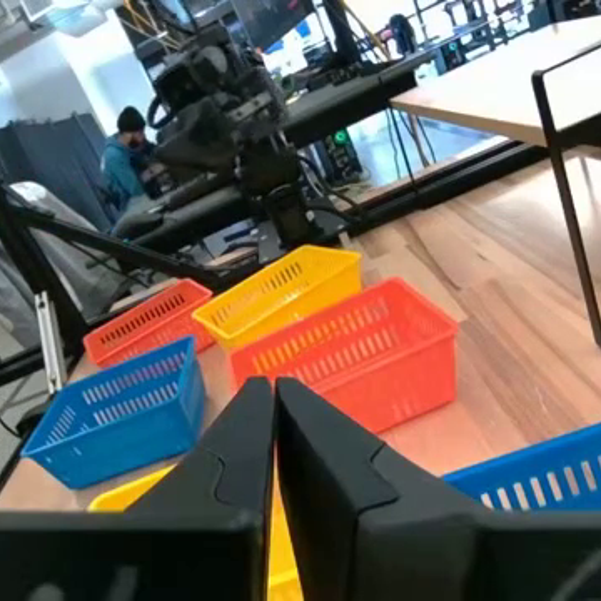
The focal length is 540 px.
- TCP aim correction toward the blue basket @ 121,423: 94 millimeters left; 186 millimeters down.
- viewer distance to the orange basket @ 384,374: 344 millimeters.
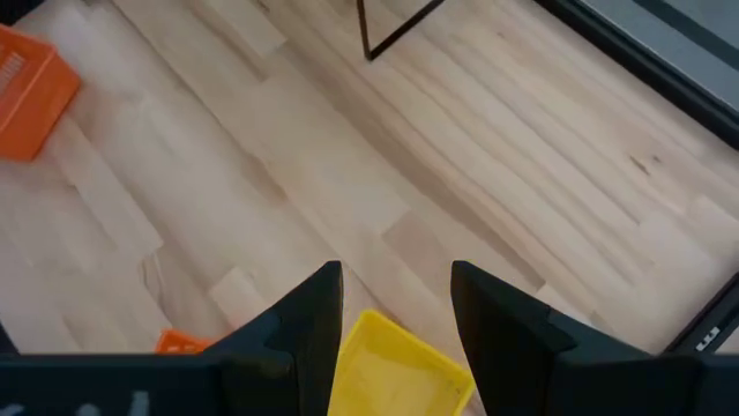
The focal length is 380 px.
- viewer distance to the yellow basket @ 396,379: 370 millimeters.
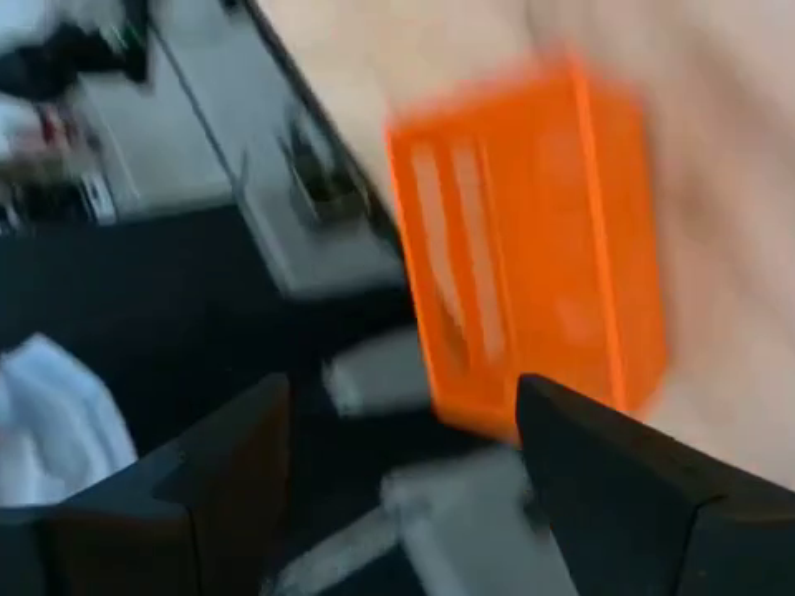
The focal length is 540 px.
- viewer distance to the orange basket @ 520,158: 274 millimeters.
